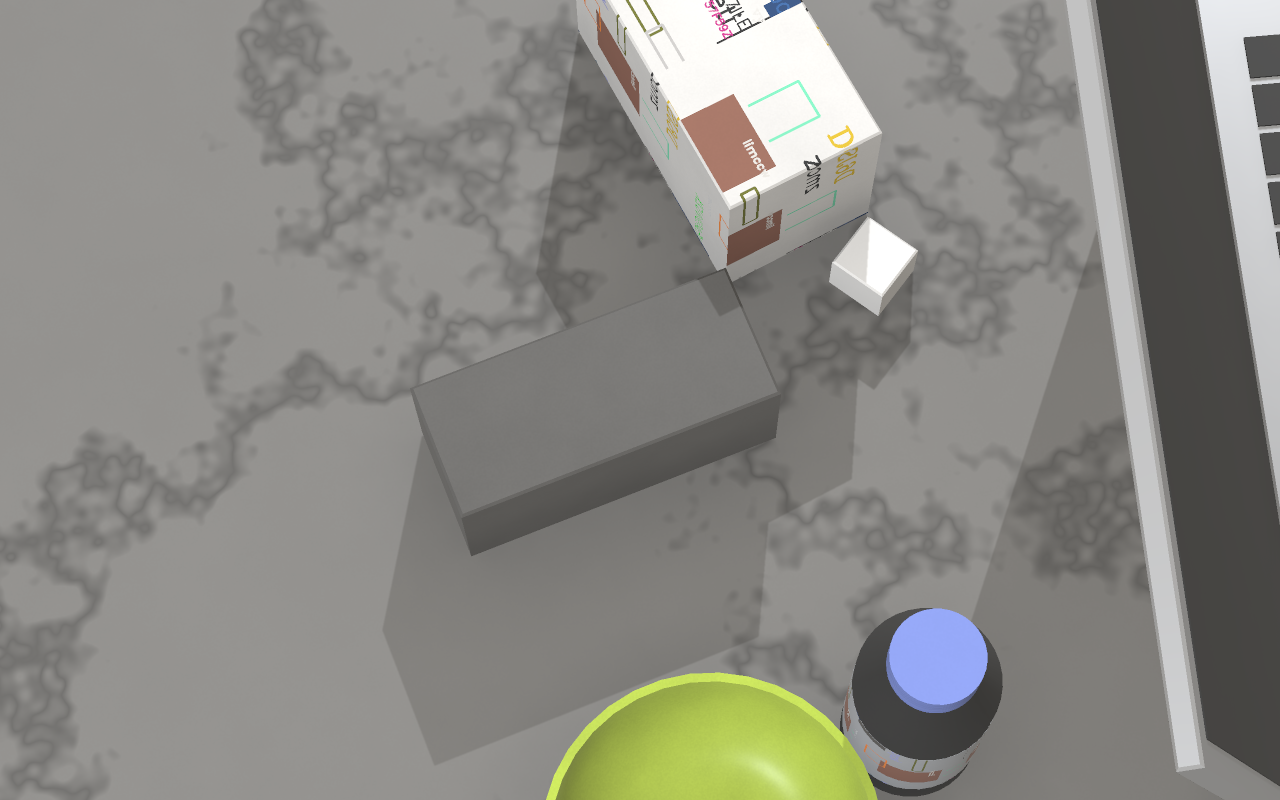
Looking at this photo, what's the depth of the bottle seen at (921, 700) (millimetres)?
~878 millimetres
Find the real distance, not the image one, between the bottle seen at (921, 700) and the block seen at (873, 266). Measure in millimetres.
~197 millimetres
what depth is point (1090, 224) at
Measure in millimetres.
~1045 millimetres
Kindly provide the distance between point (763, 245) and point (1090, 224). Measure in millimetres.
~122 millimetres
Taking 2000 millimetres as the threshold, is the block seen at (873, 266) beyond it from the camera? Reply YES or NO.
NO
